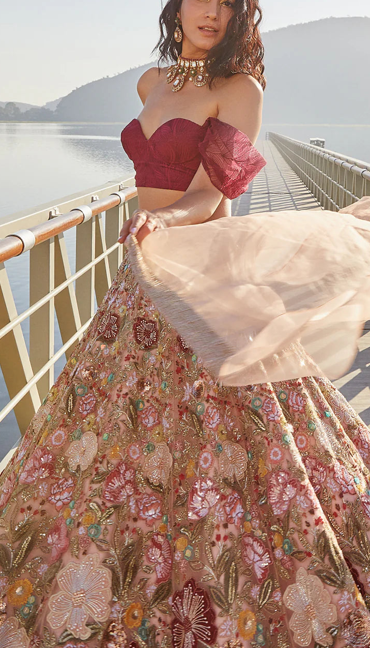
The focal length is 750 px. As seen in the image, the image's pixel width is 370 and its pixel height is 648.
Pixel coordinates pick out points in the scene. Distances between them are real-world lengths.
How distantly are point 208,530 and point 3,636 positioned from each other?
37 cm

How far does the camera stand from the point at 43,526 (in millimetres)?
1268

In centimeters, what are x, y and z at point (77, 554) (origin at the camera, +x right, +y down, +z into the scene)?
(-17, 37, 119)

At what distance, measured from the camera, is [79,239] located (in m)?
3.20

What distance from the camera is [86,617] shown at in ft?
3.77

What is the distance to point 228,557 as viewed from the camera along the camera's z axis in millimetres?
1157

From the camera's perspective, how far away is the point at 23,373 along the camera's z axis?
230cm

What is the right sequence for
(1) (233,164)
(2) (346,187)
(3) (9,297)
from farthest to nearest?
(2) (346,187), (3) (9,297), (1) (233,164)

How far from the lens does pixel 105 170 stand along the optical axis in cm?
2273

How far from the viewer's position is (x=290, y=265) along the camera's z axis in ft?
4.16

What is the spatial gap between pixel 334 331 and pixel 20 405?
4.87 ft

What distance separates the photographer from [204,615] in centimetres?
112

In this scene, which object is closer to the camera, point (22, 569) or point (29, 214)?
point (22, 569)

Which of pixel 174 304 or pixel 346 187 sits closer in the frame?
pixel 174 304

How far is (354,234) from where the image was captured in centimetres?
136

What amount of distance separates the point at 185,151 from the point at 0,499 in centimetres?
74

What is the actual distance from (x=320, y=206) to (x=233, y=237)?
8.86 m

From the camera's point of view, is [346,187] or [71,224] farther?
[346,187]

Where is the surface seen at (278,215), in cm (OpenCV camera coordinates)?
(17, -20, 137)

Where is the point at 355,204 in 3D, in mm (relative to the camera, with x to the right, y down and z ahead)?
(387, -271, 1703)

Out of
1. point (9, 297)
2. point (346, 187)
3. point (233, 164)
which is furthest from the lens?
point (346, 187)

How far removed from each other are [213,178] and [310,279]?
32 cm

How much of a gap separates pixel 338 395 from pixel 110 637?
0.61 meters
